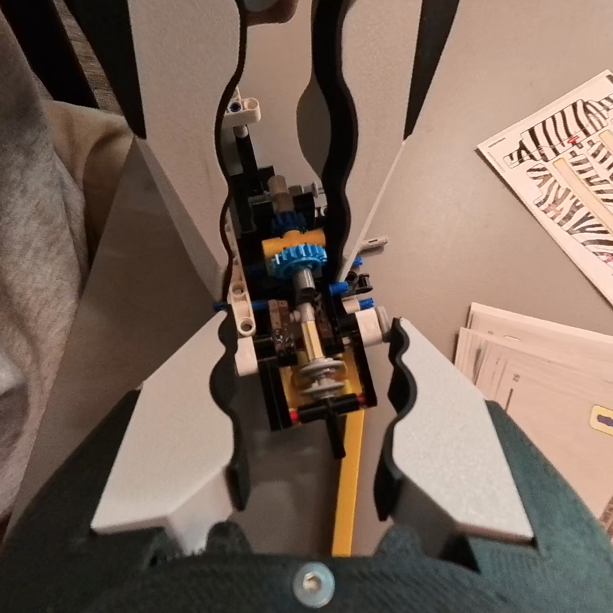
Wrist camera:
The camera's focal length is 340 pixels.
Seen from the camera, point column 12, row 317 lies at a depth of 17.9 cm.
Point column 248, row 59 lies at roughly 23.7 cm from the camera.
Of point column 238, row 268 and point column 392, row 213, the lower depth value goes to point column 238, row 268.
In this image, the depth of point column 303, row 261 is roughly 12.9 cm.
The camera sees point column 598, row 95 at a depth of 22.3 cm.
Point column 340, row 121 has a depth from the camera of 11.9 cm.
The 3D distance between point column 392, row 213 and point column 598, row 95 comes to 15.3 cm.
